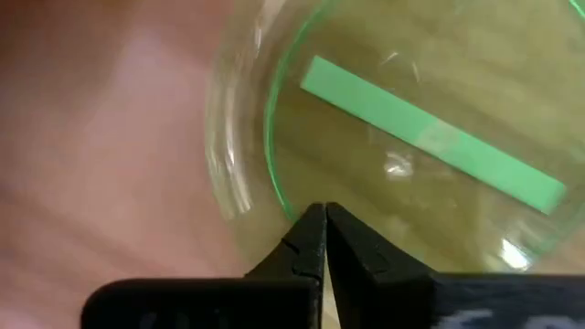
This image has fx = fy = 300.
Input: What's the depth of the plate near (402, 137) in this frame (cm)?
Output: Depth: 10.9cm.
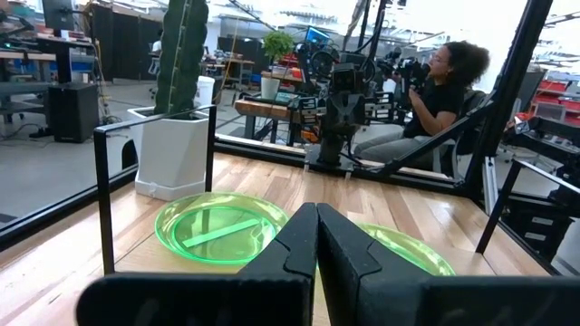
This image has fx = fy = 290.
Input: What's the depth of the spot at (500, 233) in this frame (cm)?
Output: Depth: 58.9cm.
